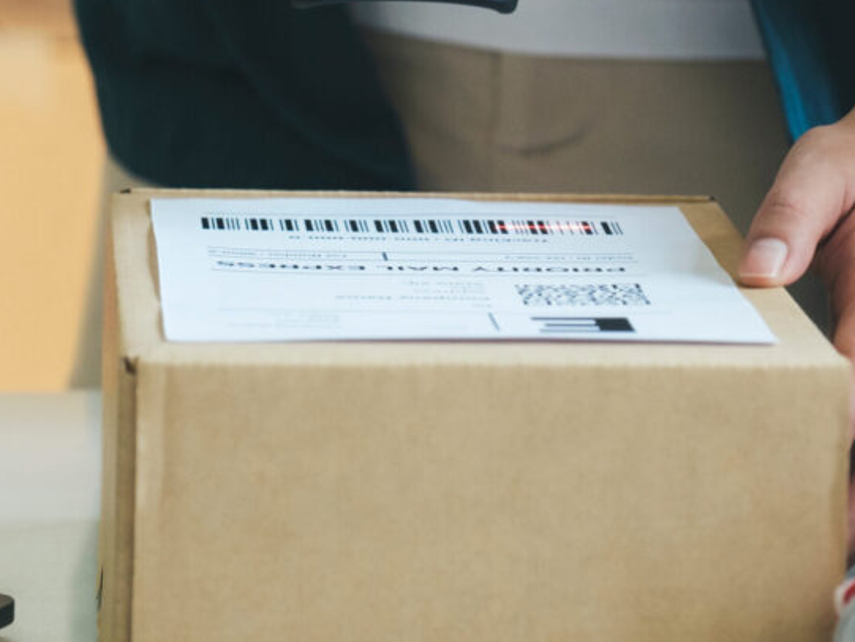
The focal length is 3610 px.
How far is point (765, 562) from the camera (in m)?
1.032
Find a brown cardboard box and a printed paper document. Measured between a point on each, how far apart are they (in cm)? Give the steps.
Brown cardboard box: pixel (470, 528), depth ≈ 102.1 cm
Printed paper document: pixel (440, 271), depth ≈ 109.4 cm
Offset across the image ≈ 7.0 cm
Depth offset = 109.4 - 102.1 = 7.3 cm
Distance = √(offset across the image² + depth offset²) = √(7.0² + 7.3²) = 10.1 cm
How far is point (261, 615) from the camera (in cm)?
102.4
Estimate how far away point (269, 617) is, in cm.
102.4
